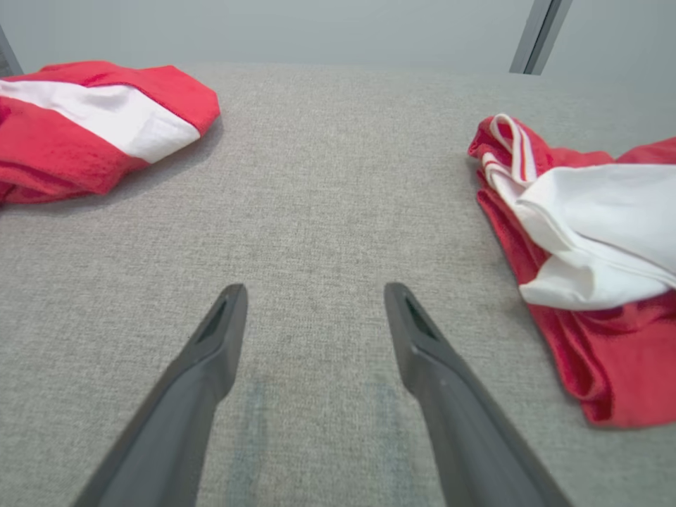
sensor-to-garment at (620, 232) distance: 5.5 inches
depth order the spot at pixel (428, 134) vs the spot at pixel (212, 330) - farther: the spot at pixel (428, 134)
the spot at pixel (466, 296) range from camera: 6.3 inches
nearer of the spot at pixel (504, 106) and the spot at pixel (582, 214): the spot at pixel (582, 214)
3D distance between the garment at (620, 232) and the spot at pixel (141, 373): 7.9 inches
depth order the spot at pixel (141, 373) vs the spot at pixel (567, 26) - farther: the spot at pixel (567, 26)
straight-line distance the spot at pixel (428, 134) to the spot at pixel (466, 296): 5.5 inches
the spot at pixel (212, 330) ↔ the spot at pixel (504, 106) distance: 12.0 inches
